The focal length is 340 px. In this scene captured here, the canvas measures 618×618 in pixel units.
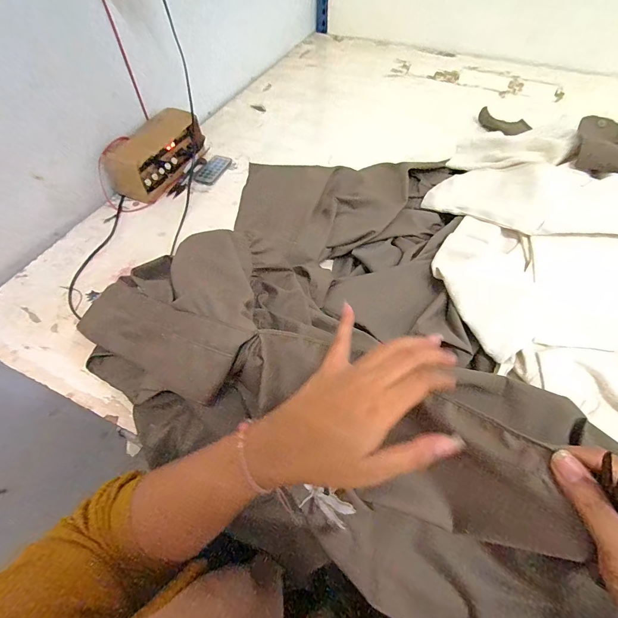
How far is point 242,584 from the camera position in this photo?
0.297 meters

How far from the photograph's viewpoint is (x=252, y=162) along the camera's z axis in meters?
0.673

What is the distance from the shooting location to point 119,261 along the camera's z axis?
0.533 meters

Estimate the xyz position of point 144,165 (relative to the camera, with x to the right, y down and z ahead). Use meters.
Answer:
(-0.278, -0.242, 0.579)

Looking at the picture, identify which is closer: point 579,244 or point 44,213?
point 579,244

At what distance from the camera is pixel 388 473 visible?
0.767ft

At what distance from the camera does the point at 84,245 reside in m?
0.545

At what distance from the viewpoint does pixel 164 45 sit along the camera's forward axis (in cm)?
59.5

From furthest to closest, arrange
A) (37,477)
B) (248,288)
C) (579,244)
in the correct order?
(37,477), (579,244), (248,288)

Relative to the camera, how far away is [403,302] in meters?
0.429

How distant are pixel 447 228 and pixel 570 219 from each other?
0.442ft

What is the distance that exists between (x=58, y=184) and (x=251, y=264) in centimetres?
40.4

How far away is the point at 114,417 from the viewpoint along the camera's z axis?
1.320 feet

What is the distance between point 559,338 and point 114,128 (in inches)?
31.28

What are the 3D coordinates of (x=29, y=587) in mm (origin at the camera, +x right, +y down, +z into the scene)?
(-185, 184, 227)

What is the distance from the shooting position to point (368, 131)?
0.756 metres

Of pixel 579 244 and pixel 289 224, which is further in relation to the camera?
pixel 289 224

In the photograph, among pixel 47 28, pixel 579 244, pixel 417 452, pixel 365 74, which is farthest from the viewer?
pixel 365 74

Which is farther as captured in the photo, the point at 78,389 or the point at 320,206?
the point at 320,206

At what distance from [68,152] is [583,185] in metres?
0.751

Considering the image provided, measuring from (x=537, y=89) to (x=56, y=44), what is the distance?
1005mm

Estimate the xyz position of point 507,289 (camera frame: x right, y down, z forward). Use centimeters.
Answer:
(23.4, -2.3, 40.4)

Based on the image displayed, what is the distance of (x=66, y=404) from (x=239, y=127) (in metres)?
0.683
